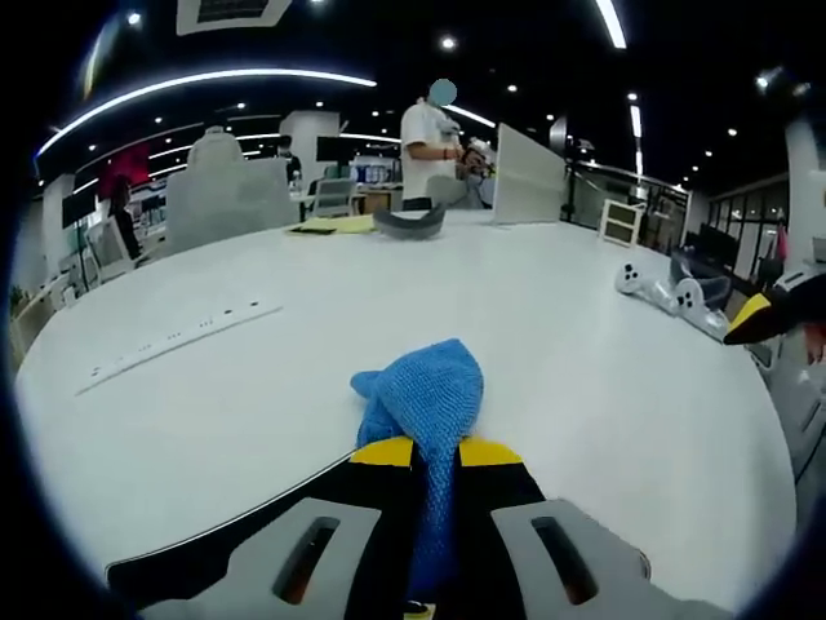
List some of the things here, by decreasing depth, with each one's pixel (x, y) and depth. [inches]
office chair: [333, 171], 134.2 in
black computer monitor: [338, 150], 128.6 in
office chair: [333, 198], 107.4 in
office chair: [445, 191], 52.6 in
yellow paper: [364, 224], 28.4 in
office chair: [209, 206], 23.4 in
white game controller: [631, 280], 14.1 in

